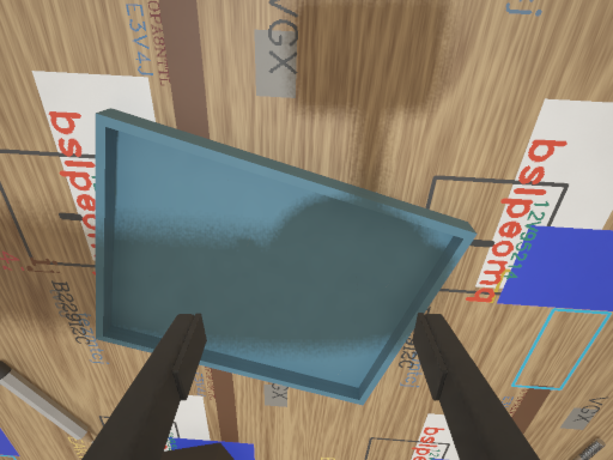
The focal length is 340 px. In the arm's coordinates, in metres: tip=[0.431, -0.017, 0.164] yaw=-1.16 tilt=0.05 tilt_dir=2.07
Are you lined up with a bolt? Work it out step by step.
Bolt: pixel (590, 449)
Spot straight below the gripper: (314, 235)
Gap right in the image ≈ 0.211 m
Gap up in the image ≈ -0.185 m
Image right, in the arm's axes = (cos(yaw), sin(yaw)) = (cos(-1.16), sin(-1.16)) = (0.399, -0.917)
Image up, in the arm's axes = (-sin(yaw), cos(yaw)) = (0.917, 0.399)
Move = gap right · image right + gap up · image up = 0.211 · (0.399, -0.917) + (-0.185) · (0.917, 0.399) = (-0.085, -0.267) m
Target = tip + move = (0.431, -0.017) + (-0.085, -0.267) = (0.346, -0.284) m
Distance to move = √((-0.085)² + (-0.267)²) = 0.280 m
Lined up (within 0.02 m)? 0.280 ≥ 0.02, so no
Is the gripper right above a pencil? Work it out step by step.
Pencil: pixel (43, 404)
Spot straight below the gripper: (314, 235)
Gap right in the image ≈ -0.212 m
Gap up in the image ≈ -0.154 m
Image right, in the arm's axes = (cos(yaw), sin(yaw)) = (cos(-1.16), sin(-1.16)) = (0.399, -0.917)
Image up, in the arm's axes = (-sin(yaw), cos(yaw)) = (0.917, 0.399)
Move = gap right · image right + gap up · image up = -0.212 · (0.399, -0.917) + (-0.154) · (0.917, 0.399) = (-0.226, 0.133) m
Target = tip + move = (0.431, -0.017) + (-0.226, 0.133) = (0.205, 0.116) m
Distance to move = √((-0.226)² + 0.133²) = 0.262 m
Lined up (within 0.02 m)? 0.262 ≥ 0.02, so no
